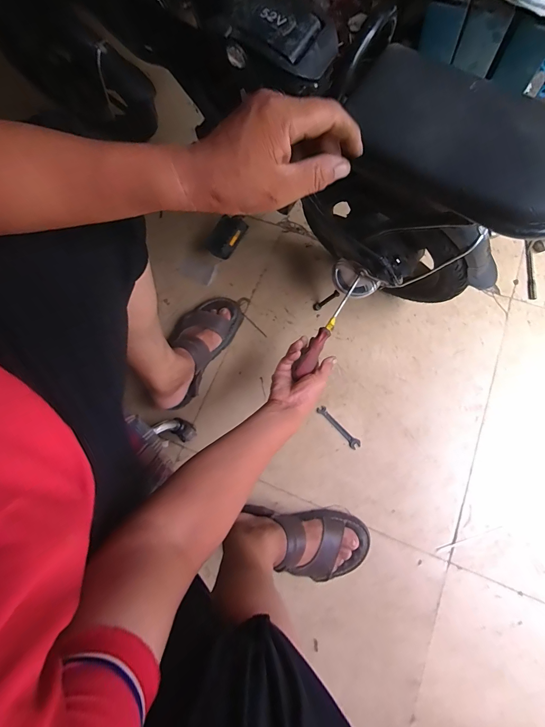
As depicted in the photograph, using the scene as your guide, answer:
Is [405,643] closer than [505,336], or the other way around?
[405,643]

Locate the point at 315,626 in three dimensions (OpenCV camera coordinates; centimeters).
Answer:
(9.0, 50.5, 68.0)

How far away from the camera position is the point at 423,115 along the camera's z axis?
304mm

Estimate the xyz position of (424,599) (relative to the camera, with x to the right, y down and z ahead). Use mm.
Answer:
(297, 449, 647)

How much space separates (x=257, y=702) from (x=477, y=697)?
26.07 inches

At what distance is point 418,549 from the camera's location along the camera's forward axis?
66.7cm

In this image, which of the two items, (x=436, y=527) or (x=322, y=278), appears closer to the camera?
(x=436, y=527)

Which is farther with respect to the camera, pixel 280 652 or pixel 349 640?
pixel 349 640

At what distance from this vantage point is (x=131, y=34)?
470 mm

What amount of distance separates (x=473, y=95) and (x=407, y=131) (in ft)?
0.258

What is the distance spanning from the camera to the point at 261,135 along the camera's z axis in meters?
0.231

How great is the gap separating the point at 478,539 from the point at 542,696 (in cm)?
27.3

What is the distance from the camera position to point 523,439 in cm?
66.8

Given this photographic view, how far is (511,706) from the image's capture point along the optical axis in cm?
61.3

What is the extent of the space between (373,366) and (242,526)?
1.388 feet

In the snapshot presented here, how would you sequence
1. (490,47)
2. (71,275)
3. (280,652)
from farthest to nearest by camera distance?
(490,47) > (71,275) > (280,652)

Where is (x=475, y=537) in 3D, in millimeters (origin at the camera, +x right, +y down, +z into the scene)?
(407, 339, 644)

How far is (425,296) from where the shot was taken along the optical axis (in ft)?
2.136

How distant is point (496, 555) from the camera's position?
0.640 m

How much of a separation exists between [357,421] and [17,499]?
2.006ft

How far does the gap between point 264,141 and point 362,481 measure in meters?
0.657

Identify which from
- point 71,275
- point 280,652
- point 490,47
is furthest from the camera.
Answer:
point 490,47

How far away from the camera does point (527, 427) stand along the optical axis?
2.203 ft
